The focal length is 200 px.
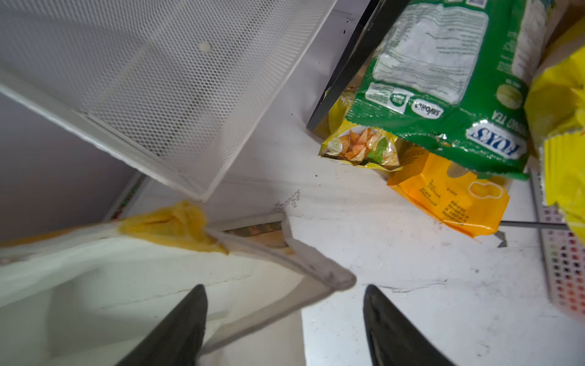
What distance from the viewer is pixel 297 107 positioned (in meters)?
0.332

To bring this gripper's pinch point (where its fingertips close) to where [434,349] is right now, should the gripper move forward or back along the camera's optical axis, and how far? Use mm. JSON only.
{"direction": "back", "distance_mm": 34}

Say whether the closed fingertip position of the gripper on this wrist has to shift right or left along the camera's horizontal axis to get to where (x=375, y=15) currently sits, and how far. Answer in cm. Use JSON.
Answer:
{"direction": "right", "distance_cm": 5.8}

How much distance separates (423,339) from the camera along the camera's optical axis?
0.206 ft

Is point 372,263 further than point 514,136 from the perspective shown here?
Yes

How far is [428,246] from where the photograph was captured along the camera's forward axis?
1.092ft

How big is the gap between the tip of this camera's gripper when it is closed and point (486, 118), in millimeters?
162

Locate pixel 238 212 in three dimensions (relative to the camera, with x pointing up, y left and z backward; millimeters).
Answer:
(-44, 72, -300)

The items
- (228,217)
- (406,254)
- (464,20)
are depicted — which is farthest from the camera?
(406,254)

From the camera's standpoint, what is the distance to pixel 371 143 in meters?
0.284

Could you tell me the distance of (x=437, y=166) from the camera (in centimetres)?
26.6

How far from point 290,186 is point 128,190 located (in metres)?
0.228

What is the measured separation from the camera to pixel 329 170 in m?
0.326

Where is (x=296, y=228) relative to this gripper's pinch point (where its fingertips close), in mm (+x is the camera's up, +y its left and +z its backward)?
(-16, -14, -214)

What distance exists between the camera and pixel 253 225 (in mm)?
301

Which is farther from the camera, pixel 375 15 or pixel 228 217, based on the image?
pixel 228 217

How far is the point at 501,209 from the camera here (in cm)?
26.6

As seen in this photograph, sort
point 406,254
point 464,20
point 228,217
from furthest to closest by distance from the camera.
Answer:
point 406,254 → point 228,217 → point 464,20

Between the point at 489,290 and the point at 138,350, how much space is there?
19.02 inches

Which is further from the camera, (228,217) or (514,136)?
(228,217)

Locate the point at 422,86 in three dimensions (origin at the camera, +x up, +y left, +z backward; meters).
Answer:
(0.057, -0.087, -0.133)

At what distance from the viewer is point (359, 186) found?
0.330 metres

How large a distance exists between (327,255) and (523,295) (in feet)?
1.139

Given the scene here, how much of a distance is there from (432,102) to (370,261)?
248mm

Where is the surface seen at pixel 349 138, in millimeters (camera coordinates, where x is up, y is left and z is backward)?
(52, -81, -269)

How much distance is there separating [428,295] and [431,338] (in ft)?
0.188

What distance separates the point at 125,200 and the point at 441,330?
50.1 cm
